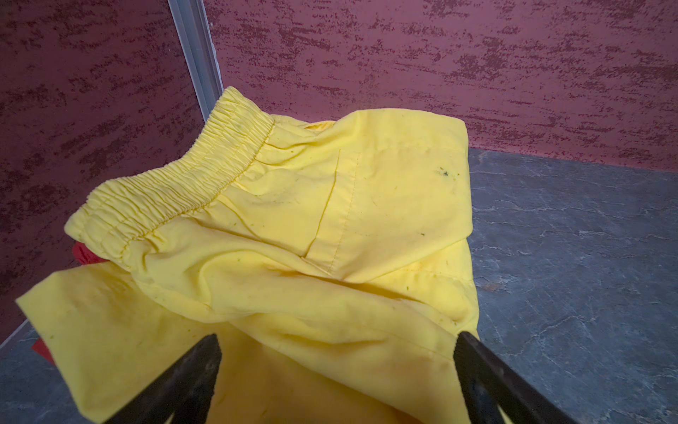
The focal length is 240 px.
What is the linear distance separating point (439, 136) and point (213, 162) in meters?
0.217

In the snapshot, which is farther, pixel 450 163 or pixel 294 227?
pixel 450 163

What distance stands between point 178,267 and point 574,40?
0.509 m

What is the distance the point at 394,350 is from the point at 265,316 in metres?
0.074

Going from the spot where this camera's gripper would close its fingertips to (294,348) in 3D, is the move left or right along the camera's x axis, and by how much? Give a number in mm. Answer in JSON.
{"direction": "left", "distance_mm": 22}

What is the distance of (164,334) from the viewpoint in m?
0.141

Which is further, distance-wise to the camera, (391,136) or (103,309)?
(391,136)

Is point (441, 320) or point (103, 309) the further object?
point (441, 320)

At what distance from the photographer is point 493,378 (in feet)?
0.235

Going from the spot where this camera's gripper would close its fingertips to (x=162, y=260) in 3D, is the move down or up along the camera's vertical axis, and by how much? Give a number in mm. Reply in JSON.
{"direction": "up", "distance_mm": 24}

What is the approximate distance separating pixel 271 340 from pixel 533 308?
22.4cm

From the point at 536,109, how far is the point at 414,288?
386 mm

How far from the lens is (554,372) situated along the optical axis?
17.6cm

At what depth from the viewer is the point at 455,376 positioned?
4.39 inches

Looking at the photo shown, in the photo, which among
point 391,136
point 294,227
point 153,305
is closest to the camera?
point 153,305

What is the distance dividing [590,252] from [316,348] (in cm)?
31.7

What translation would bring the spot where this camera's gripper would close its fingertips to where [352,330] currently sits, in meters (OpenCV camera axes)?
(0.009, 0.009, 0.033)

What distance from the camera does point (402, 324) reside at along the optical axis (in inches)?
4.89

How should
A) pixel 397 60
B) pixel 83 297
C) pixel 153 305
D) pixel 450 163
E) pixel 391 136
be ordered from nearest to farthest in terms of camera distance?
1. pixel 83 297
2. pixel 153 305
3. pixel 450 163
4. pixel 391 136
5. pixel 397 60

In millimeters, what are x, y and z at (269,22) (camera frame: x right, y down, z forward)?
(-101, -264, 358)

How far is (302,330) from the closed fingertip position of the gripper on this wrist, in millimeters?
46

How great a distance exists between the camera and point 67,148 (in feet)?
0.780

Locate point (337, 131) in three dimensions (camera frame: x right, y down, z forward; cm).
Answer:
(0.1, -7.7, 24.9)

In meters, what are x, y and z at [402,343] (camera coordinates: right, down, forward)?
(0.034, 0.063, 0.121)

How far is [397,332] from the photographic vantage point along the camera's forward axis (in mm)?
123

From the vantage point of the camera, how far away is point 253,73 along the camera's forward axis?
41.0cm

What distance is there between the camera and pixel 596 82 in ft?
1.132
